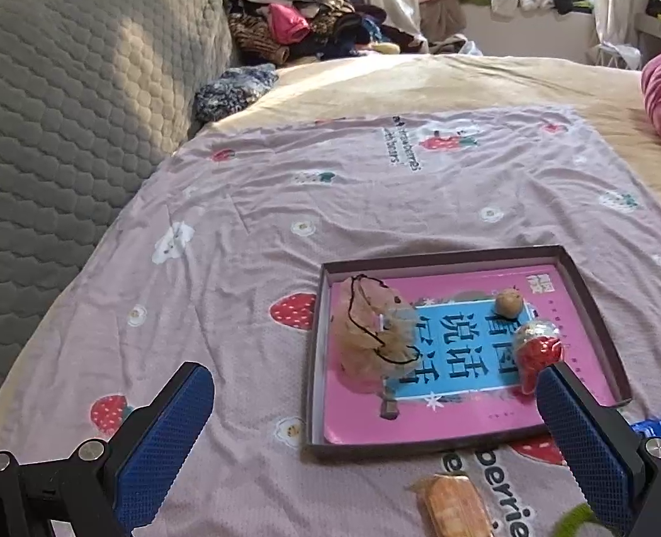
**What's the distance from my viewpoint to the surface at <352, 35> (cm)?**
I'd say 161.9cm.

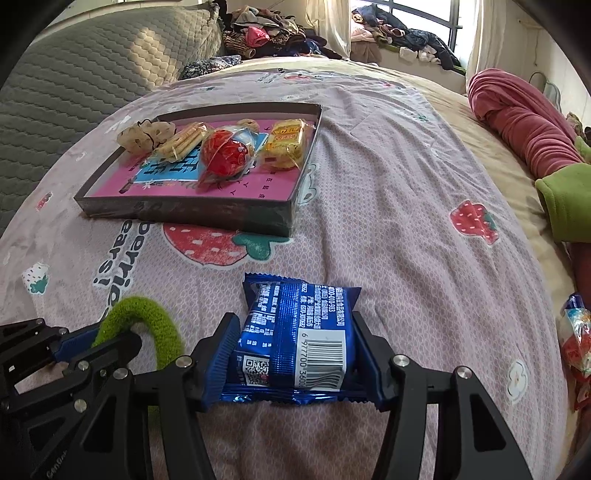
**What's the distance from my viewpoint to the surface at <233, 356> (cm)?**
I'd say 9.1cm.

